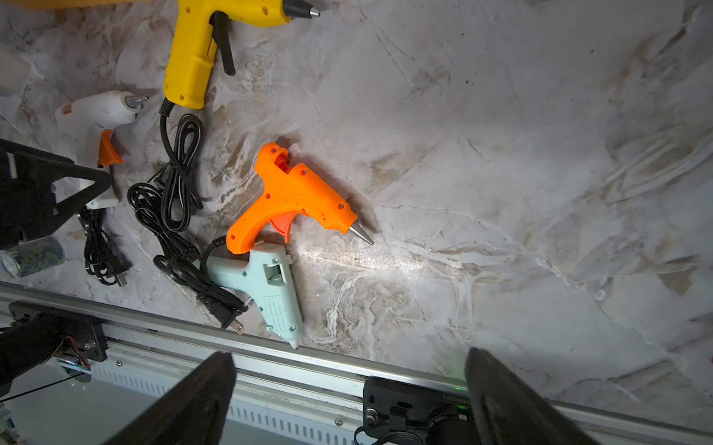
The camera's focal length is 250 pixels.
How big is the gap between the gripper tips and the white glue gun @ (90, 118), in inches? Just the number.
13.7
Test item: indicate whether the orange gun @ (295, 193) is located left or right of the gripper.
left
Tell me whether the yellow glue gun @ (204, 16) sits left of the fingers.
Yep.
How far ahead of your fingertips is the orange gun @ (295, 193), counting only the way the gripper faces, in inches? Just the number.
5.6
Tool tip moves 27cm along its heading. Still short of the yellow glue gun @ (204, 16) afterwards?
Nope.
